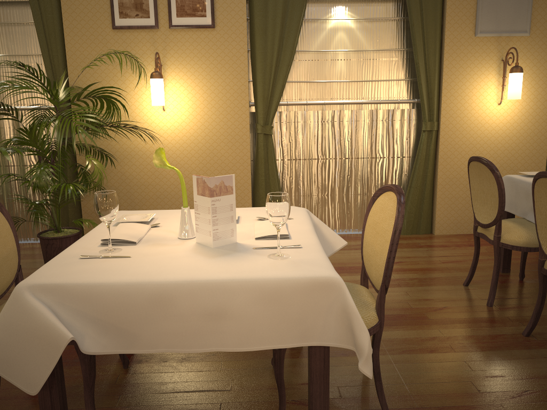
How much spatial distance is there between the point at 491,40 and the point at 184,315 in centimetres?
420

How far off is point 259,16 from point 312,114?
1035 mm

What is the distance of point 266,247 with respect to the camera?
5.91ft

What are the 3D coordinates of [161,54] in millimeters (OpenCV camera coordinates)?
(-1031, -1379, 4343)

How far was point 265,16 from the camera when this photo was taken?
14.2 feet

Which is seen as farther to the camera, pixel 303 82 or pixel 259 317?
pixel 303 82

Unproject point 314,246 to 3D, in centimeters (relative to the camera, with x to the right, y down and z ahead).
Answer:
(16, 16, 182)

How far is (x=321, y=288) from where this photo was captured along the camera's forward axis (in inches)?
59.4

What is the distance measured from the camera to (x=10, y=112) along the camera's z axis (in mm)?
4614

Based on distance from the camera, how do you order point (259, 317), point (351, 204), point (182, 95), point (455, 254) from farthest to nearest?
point (351, 204), point (182, 95), point (455, 254), point (259, 317)

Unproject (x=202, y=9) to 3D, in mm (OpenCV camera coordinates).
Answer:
(-638, -1761, 4272)

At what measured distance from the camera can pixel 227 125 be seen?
449 centimetres

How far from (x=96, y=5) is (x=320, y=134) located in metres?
2.37

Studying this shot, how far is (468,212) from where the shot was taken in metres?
4.76

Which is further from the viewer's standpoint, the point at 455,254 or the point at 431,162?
the point at 431,162

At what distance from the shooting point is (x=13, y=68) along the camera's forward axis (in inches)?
178

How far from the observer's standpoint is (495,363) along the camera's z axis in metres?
2.38

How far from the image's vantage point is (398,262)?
3.96 m

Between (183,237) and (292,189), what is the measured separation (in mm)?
2947

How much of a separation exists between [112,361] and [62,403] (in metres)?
0.86

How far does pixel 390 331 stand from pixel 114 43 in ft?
11.3

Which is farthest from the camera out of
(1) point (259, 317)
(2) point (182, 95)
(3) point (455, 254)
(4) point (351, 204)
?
(4) point (351, 204)

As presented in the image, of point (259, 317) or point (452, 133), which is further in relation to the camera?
point (452, 133)
